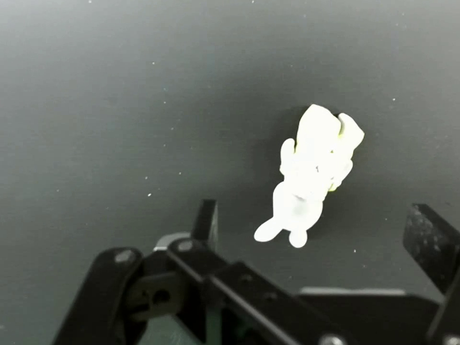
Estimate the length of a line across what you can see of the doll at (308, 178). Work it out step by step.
True size ~ 8.1 cm
Edges: (289, 231), (332, 114)
Apparent size = sqrt((332 - 289)**2 + (231 - 114)**2) = 125 px
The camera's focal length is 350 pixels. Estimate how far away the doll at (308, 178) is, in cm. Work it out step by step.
Distance = focal length * true size / apparent size = 350 * 8.1 / 125 = 22.7 cm
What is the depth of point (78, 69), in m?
0.218
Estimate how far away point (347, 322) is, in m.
0.086
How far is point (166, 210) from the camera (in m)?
0.256
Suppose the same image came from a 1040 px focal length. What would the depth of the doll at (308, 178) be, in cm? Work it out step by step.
Distance = focal length * true size / apparent size = 1040 * 8.1 / 125 = 67.4 cm
